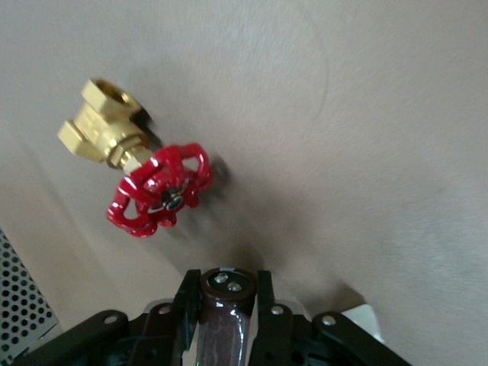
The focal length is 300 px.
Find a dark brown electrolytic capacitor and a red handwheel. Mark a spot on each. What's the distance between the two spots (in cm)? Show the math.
Dark brown electrolytic capacitor: pixel (226, 305), depth ≈ 13.1 cm
Red handwheel: pixel (152, 183), depth ≈ 11.4 cm
Difference across the image ≈ 6.1 cm
Depth difference = 13.1 − 11.4 = 1.7 cm
Straight-line distance = √(difference across the image² + depth difference²) = √(6.1² + 1.7²) = 6.3 cm
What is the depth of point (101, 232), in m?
0.176
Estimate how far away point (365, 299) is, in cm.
15.6
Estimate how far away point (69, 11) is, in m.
0.150
